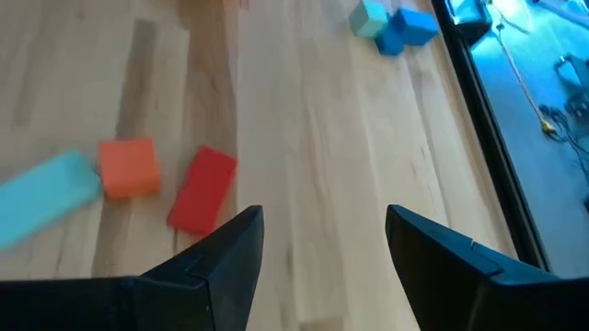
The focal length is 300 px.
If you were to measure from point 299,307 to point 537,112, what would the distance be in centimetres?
286.4

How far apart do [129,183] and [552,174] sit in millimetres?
2663

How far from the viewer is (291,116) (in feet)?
0.925

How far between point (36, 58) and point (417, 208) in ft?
1.119

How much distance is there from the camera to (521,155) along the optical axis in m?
1.999

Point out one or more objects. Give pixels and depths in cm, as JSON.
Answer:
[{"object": "orange block", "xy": [129, 167], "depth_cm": 18.1}, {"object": "red block", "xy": [203, 188], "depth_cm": 20.8}, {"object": "teal bar", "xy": [46, 199], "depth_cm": 17.0}]

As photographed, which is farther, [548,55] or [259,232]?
[548,55]

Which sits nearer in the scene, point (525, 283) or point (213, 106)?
point (525, 283)

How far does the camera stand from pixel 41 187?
0.560 feet

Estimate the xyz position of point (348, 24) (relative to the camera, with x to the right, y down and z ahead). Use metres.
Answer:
(0.060, -0.178, 0.372)

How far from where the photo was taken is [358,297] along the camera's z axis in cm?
24.1

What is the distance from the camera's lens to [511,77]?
2377 mm

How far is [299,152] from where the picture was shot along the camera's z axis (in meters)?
0.270

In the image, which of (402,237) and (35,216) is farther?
(35,216)

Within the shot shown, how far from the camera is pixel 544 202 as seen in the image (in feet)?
6.232

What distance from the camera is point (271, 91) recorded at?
283 mm

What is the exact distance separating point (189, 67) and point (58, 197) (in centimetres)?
14.1

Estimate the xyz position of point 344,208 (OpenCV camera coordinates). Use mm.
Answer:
(40, 37, 268)
